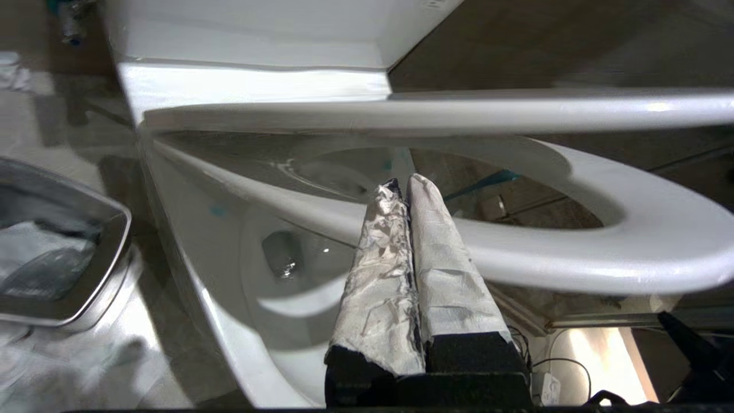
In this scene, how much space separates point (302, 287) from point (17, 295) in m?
0.39

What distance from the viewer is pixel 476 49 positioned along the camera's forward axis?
2.902ft

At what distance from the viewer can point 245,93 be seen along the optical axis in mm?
495

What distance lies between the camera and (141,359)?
28.01 inches

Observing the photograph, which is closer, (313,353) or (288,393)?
(288,393)

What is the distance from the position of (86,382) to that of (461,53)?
103.1cm

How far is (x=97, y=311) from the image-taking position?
0.70m

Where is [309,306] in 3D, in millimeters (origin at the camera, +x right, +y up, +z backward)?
(-108, -175, -671)

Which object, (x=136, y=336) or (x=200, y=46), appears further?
(x=136, y=336)

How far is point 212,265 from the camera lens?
449mm

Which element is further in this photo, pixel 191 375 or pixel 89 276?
pixel 191 375

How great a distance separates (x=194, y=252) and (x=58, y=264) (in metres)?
0.26

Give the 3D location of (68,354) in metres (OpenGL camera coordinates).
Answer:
(-0.527, -0.255, -0.644)

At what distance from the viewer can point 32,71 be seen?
0.78 metres

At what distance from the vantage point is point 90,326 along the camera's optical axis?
0.68 metres

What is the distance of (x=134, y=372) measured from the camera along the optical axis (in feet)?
2.29

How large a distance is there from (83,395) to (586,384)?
5.250 feet

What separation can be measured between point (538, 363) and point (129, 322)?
131.0 cm

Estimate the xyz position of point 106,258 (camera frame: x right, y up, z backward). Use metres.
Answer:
(-0.356, -0.067, -0.500)

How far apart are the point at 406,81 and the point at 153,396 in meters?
0.97

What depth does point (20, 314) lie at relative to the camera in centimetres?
44.6
